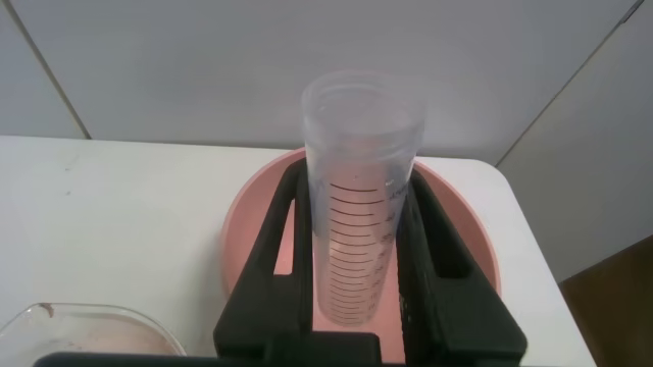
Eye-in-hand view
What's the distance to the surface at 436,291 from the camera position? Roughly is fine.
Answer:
~7 centimeters
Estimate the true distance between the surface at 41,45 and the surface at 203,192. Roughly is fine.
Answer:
~14 centimeters
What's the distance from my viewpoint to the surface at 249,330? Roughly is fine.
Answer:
~7 centimeters
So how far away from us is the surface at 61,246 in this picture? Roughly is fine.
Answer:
~22 centimeters
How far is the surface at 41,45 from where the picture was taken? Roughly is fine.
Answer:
~22 centimeters
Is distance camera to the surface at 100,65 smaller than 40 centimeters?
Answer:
yes
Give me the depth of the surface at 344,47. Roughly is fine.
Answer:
~23 centimeters
